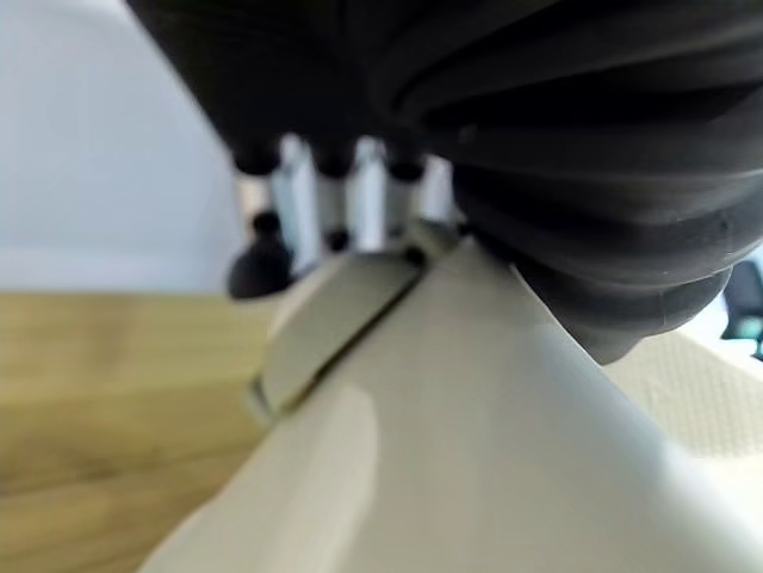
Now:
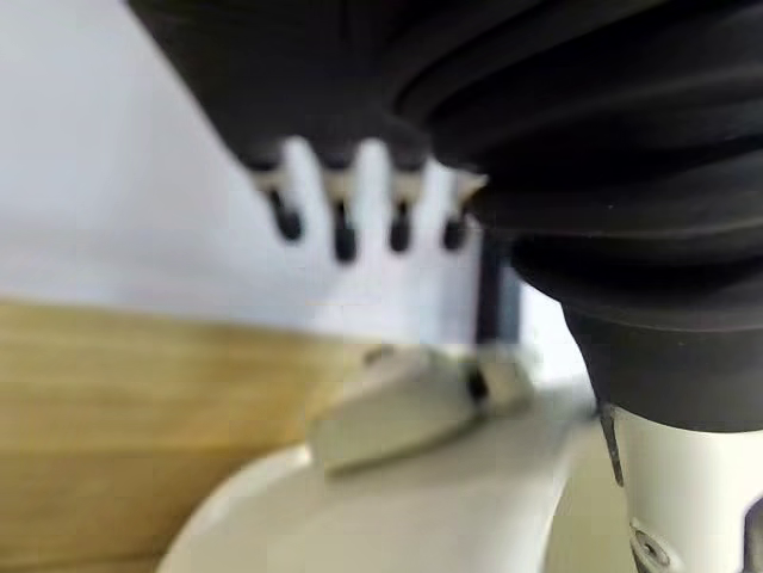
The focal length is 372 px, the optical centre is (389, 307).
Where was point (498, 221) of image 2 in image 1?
on the gripper
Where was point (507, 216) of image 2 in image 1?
on the gripper
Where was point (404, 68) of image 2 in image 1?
on the gripper
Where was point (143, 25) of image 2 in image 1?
on the gripper
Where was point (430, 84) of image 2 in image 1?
on the gripper
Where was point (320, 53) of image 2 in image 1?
on the gripper
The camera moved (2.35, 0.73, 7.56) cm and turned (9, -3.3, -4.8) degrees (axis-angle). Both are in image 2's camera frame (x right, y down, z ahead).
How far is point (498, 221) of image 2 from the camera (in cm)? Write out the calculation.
Match in image 1: it moves with the camera, so can't triangulate
Depth by eye ≈ 7.1 cm
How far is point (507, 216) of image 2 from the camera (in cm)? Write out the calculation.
Match in image 1: it moves with the camera, so can't triangulate
Depth by eye ≈ 6.9 cm
